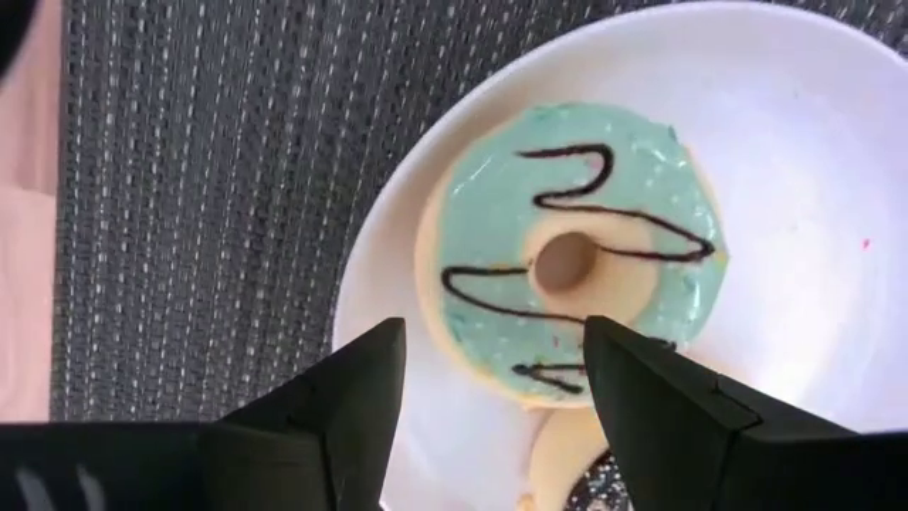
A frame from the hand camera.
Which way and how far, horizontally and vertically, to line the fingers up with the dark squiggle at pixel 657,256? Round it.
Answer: Right: 0.04 meters, up: 0.02 meters.
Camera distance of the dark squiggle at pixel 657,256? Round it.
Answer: About 0.11 meters.
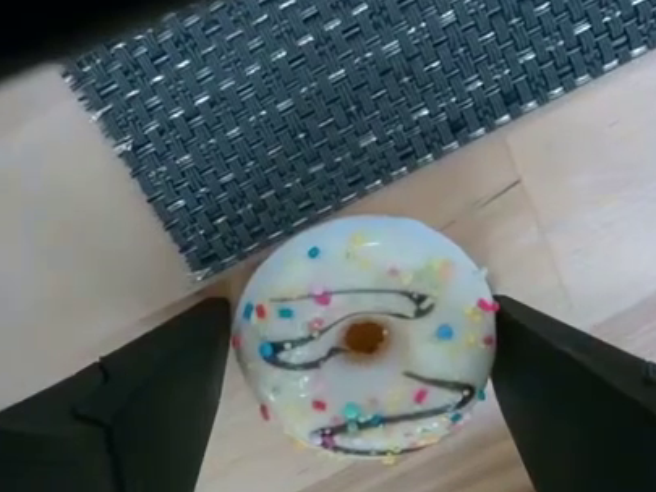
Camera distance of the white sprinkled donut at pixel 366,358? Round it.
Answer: About 0.09 meters.
